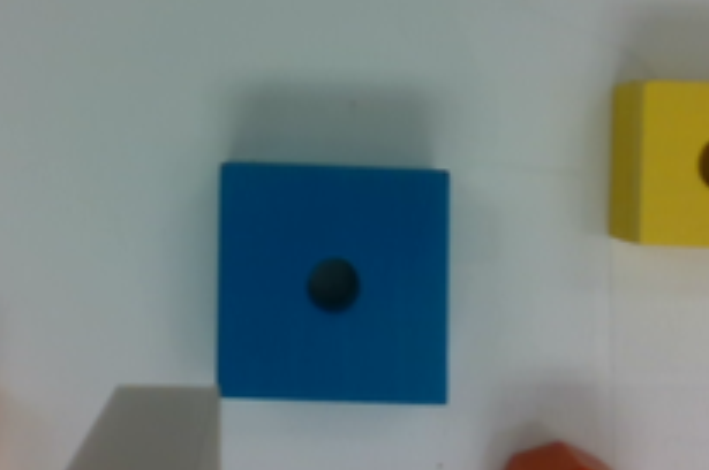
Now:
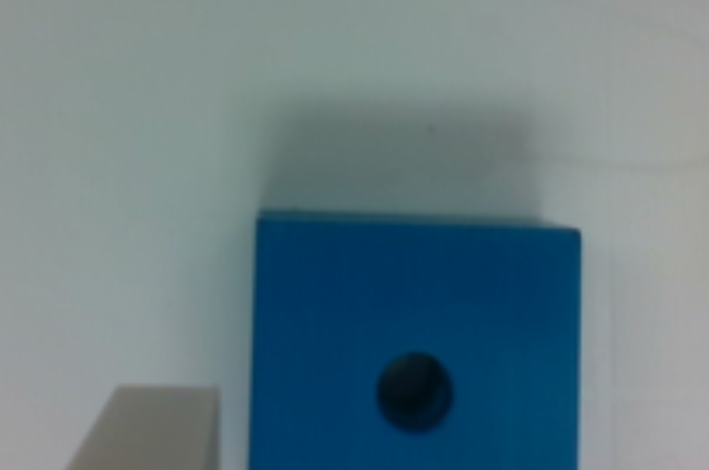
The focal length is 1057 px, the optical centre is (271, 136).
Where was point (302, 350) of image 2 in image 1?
[253, 256]
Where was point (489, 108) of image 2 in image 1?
[395, 88]
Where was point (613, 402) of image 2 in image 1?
[486, 301]
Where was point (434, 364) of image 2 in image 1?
[348, 267]
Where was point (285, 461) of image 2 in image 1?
[241, 333]
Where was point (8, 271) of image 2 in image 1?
[47, 206]
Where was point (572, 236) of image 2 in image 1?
[443, 176]
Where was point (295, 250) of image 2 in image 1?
[248, 186]
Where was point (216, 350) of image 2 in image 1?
[196, 263]
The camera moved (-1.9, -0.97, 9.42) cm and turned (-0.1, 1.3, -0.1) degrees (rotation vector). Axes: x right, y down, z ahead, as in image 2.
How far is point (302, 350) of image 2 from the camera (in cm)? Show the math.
Match in image 1: (253, 256)
Lens distortion: small
Corrected for the turn = (253, 256) rotated by (0.1, -1.3, 0.1) degrees = (229, 254)
Parallax in y = 254 - 350 = -96 px
Pixels from centre = 254 - 136 = 118 px
Depth = (focal length · move down - pixels from centre · move ahead) / parallax = (1057 · (-0.97) - 118 · 9.42) / (-96) = (-1025.29 - 1111.56) / (-96) = -2136.85 / (-96) = 22.3 cm
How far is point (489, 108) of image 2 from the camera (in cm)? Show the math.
Match in image 1: (395, 88)
Lens distortion: small
Corrected for the turn = (395, 88) rotated by (0.1, -1.3, 0.1) degrees = (371, 86)
Parallax in x = 371 - 489 = -118 px
Pixels from centre = 371 - 271 = 100 px
Depth = (focal length · move right - pixels from centre · move ahead) / parallax = (1057 · (-1.9) - 100 · 9.42) / (-118) = (-2008.3 - 942) / (-118) = -2950.3 / (-118) = 25.0 cm
